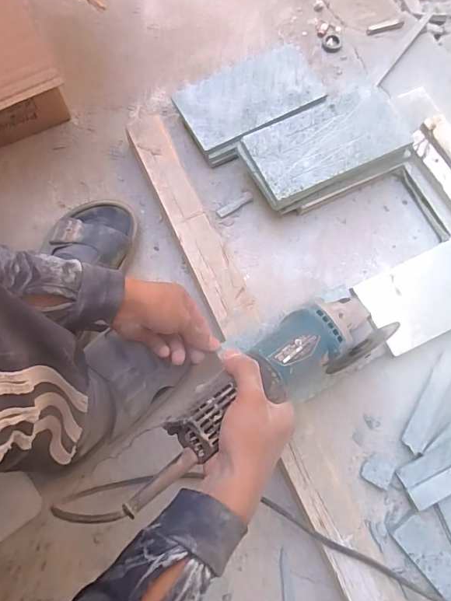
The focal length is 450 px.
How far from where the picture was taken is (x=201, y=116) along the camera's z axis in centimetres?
61.4

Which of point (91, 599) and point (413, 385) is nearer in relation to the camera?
point (91, 599)

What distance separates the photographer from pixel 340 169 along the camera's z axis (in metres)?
0.567

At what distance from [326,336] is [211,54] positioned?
49.9 centimetres

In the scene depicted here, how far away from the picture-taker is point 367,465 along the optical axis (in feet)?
1.730

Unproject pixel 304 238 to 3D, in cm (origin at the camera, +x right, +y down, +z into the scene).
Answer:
(10.7, -8.4, 60.9)

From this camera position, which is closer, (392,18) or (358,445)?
(358,445)

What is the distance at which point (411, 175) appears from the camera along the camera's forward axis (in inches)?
24.29

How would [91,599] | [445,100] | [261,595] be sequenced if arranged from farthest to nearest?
[445,100] > [261,595] > [91,599]

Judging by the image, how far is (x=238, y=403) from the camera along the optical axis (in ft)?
1.200

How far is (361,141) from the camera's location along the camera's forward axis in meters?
0.578

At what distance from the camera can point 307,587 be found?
1.633 ft

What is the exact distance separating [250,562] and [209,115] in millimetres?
561

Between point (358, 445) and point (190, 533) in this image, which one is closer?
point (190, 533)

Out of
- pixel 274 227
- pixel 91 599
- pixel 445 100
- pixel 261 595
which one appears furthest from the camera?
pixel 445 100

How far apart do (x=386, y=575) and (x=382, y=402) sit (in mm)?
183

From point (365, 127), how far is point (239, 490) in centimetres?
47.6

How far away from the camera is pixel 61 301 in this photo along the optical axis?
0.379 meters

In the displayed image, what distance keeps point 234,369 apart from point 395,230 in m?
0.359

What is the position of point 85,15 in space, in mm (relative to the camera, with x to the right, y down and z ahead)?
(-221, -447, 692)

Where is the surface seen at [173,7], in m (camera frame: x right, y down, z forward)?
(-0.084, -0.472, 0.713)

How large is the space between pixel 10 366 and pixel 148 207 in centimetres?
42.1

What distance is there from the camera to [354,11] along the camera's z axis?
0.726 m
